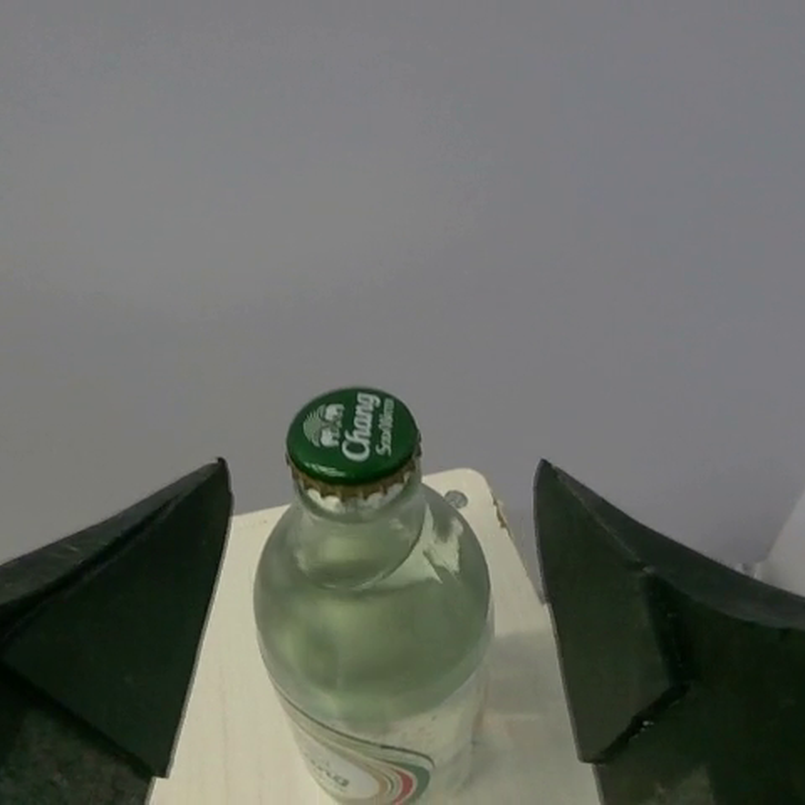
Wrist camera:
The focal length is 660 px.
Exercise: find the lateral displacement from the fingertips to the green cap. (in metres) It comes to 0.005m to the left.
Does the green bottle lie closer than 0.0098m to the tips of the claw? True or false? False.
